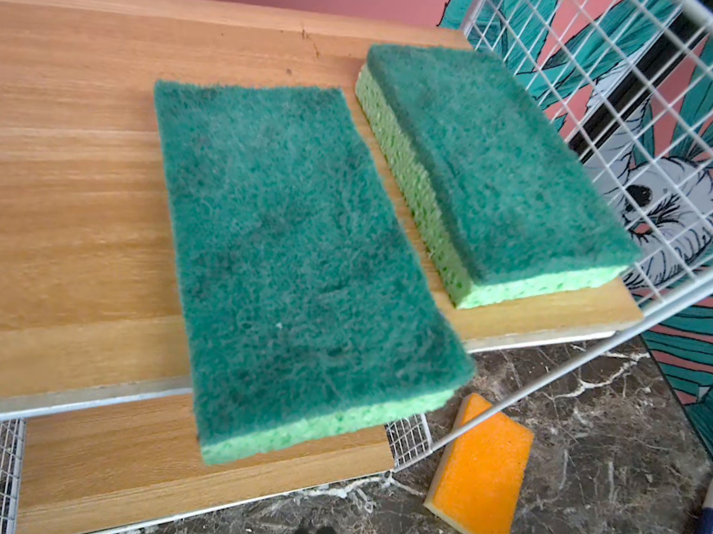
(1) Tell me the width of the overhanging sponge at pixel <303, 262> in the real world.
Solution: 67 mm
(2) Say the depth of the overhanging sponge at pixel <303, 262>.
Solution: 112 mm
